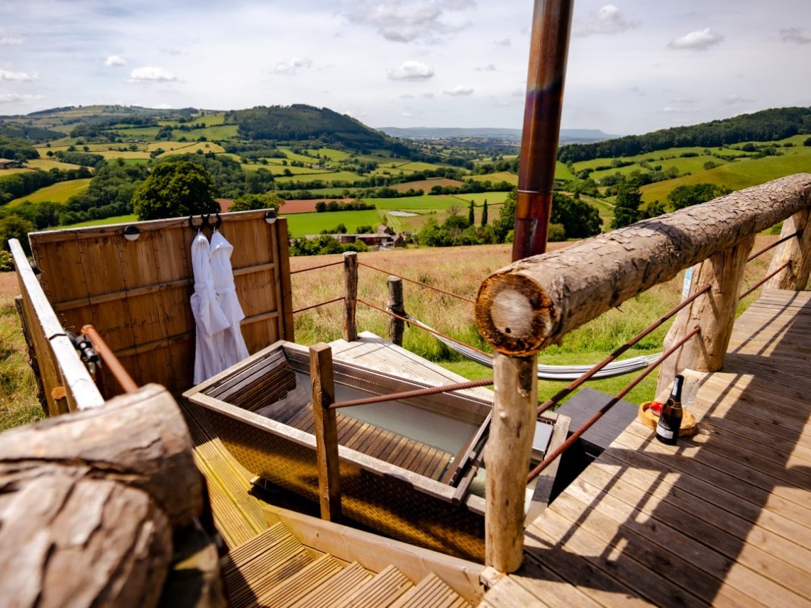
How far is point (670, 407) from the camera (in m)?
2.586
